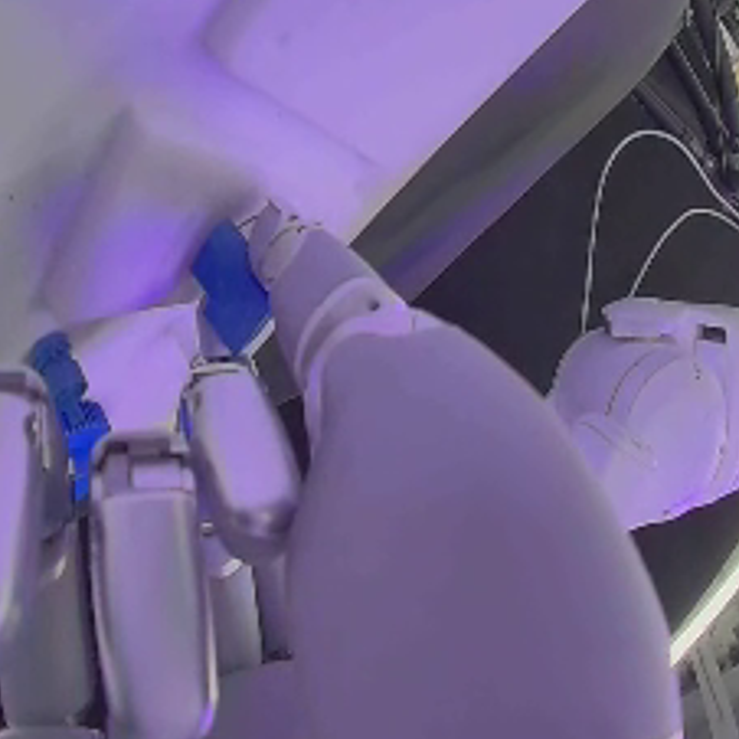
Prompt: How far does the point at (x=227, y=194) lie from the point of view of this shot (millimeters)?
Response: 116 millimeters.

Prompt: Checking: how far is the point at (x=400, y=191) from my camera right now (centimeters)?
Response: 23.3 centimeters.

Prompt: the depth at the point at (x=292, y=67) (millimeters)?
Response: 90 millimeters.

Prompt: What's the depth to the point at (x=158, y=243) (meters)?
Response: 0.108 meters.

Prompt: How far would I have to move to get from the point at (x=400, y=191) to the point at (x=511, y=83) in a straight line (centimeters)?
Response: 7.6 centimeters.

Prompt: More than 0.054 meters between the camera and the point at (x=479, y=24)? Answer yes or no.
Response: Yes.

